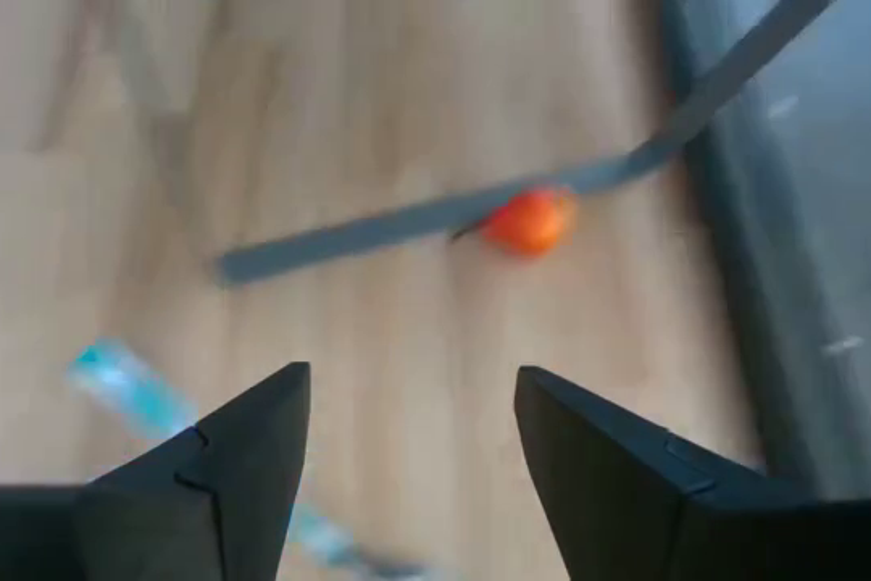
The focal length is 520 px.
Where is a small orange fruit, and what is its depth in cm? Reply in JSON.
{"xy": [528, 225], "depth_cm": 22.6}
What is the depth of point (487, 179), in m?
0.255
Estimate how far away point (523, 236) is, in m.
0.228
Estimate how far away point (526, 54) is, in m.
0.288
